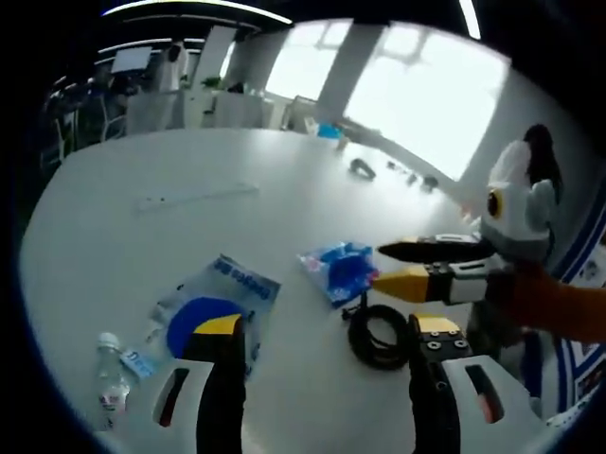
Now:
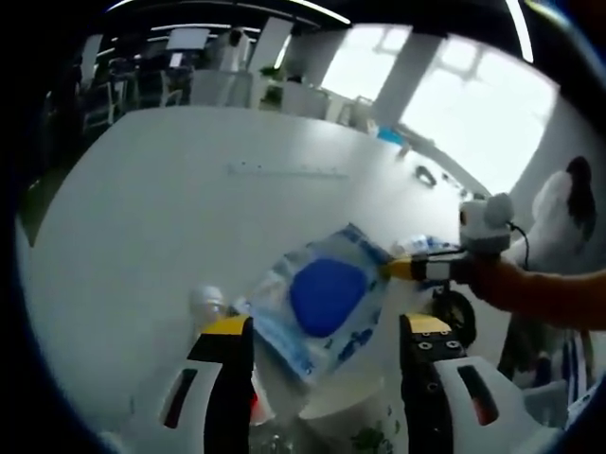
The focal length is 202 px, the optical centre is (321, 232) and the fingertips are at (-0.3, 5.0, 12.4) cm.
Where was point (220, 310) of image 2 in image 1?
[116, 354]
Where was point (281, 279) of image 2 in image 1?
[160, 326]
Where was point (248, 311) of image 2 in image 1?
[134, 361]
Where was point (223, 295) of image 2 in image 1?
[119, 341]
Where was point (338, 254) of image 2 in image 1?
[211, 290]
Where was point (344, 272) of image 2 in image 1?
[218, 308]
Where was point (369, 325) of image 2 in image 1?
[248, 361]
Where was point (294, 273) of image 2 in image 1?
[170, 318]
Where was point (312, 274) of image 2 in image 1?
[186, 316]
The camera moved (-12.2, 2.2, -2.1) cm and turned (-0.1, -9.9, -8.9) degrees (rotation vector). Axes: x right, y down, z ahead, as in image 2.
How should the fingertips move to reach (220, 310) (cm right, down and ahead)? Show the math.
In image 1: (116, 354)
Lens distortion: too large to triangulate
Estimated depth: about 13.9 cm
Right of the camera: about -8.2 cm
Down from the camera: about 6.3 cm
Offset = (right, down, depth) - fingertips = (-8.2, 6.3, 13.9) - (-0.3, 5.0, 12.4) = (-7.9, 1.3, 1.5) cm
Would the fingertips close on that exact spot? no
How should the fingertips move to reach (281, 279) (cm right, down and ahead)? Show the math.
In image 1: (160, 326)
Lens distortion: too large to triangulate
Estimated depth: about 21.4 cm
Right of the camera: about -4.4 cm
Down from the camera: about 5.1 cm
Offset = (right, down, depth) - fingertips = (-4.4, 5.1, 21.4) - (-0.3, 5.0, 12.4) = (-4.1, 0.1, 9.0) cm
Would the fingertips close on that exact spot? no
